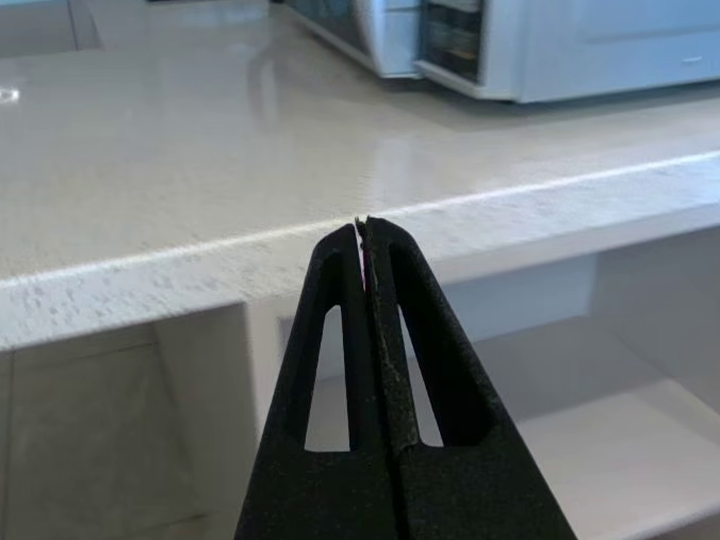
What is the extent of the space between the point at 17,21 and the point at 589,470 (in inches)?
71.46

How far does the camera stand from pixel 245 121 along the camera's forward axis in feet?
1.77

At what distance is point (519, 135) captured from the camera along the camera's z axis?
0.50 m

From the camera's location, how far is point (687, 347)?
85.7cm

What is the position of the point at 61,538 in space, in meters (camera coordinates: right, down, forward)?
(-0.544, 0.489, 1.214)

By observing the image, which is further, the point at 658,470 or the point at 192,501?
the point at 192,501

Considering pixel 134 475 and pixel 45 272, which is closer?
pixel 45 272

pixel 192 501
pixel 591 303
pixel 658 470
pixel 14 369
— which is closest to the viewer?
pixel 658 470

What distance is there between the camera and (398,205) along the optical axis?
39.9cm

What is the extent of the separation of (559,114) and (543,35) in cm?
6.6

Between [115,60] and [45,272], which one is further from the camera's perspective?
[115,60]

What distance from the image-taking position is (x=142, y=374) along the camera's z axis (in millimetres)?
1630

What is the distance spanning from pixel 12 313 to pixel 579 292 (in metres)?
0.81

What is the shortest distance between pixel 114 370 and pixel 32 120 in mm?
1190

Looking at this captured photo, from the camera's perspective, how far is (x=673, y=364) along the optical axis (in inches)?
34.78

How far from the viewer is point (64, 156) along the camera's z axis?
0.48 m

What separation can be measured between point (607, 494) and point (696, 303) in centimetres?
25.9

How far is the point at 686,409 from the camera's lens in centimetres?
83.6

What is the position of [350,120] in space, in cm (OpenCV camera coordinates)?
(-0.8, -11.7, 54.1)

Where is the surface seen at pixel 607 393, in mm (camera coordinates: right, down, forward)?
(301, 151, 863)

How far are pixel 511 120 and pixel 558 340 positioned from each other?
1.626 ft

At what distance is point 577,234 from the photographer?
457 millimetres

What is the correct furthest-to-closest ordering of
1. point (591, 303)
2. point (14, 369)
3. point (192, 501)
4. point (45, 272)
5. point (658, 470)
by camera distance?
point (14, 369) > point (192, 501) > point (591, 303) > point (658, 470) > point (45, 272)
